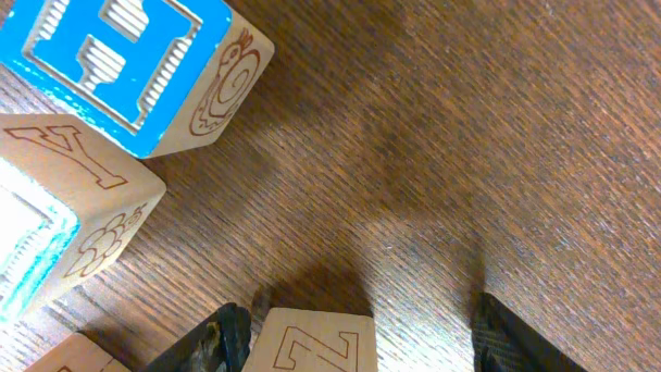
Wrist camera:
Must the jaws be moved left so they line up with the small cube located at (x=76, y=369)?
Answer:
Yes.
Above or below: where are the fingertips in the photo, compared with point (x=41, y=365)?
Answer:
Above.
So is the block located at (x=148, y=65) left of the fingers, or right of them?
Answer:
left
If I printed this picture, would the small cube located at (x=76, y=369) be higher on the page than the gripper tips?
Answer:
No.
